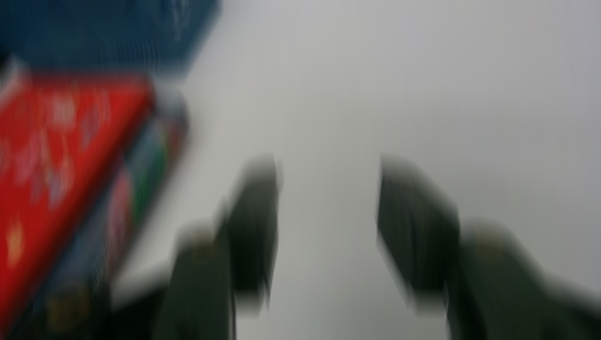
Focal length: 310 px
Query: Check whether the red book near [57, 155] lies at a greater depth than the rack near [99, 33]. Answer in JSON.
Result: {"value": false}
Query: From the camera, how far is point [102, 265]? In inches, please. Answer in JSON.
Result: {"value_in": 7.2}
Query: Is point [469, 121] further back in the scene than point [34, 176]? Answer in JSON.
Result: {"value": false}
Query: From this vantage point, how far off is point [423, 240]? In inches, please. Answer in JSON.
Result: {"value_in": 2.8}
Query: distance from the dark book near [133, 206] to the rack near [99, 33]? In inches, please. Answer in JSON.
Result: {"value_in": 7.2}
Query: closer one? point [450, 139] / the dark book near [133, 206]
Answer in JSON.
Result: {"value": "point [450, 139]"}
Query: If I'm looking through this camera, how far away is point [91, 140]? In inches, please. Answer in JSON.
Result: {"value_in": 7.9}
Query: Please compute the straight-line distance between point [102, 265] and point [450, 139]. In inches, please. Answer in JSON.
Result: {"value_in": 8.4}
